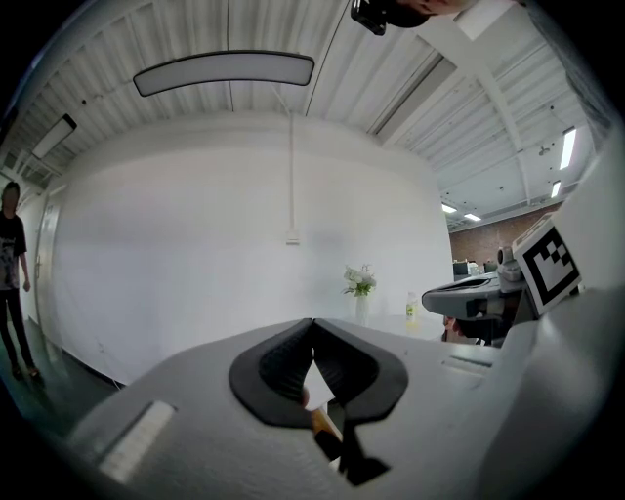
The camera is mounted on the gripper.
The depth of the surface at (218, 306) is 0.78m.
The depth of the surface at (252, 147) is 0.98m.
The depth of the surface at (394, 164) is 1.37m.
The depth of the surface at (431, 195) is 1.50m.
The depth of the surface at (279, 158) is 1.02m.
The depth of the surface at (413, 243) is 1.26m.
